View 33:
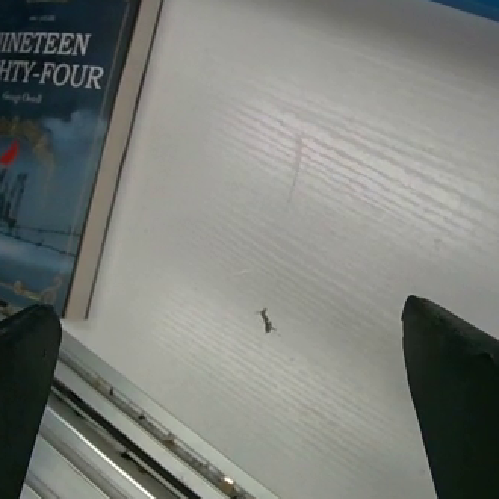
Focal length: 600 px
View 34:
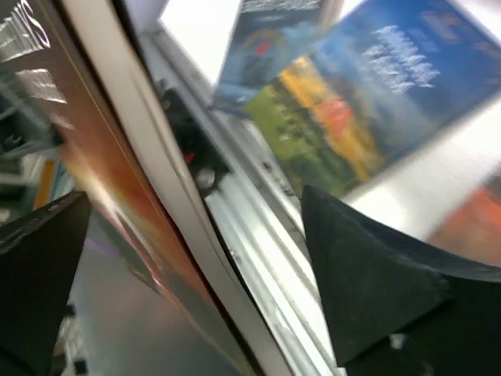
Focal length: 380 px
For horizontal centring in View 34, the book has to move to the left.
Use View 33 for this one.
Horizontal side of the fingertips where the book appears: left
